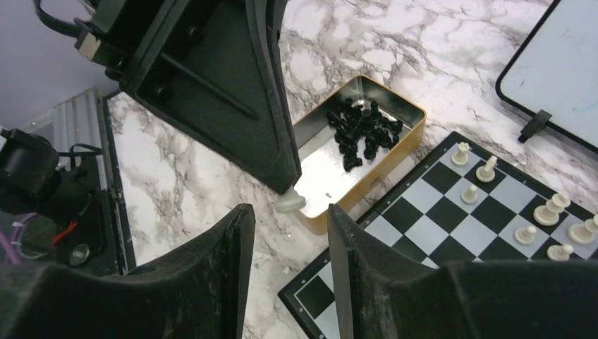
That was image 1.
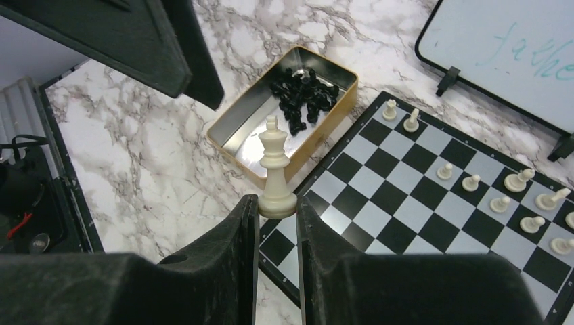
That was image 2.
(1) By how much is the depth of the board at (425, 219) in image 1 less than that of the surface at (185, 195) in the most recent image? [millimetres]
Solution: 84 mm
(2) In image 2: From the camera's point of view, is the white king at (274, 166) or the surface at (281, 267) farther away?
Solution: the surface at (281, 267)
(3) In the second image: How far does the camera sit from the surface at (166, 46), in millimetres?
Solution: 116 mm
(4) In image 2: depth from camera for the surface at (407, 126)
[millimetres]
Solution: 372 mm
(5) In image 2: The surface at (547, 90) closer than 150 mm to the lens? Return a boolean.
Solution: false
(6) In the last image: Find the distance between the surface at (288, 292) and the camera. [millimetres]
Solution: 318 mm
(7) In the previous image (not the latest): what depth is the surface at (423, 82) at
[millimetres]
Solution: 441 mm
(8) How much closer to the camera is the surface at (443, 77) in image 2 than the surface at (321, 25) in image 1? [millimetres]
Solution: 181 mm
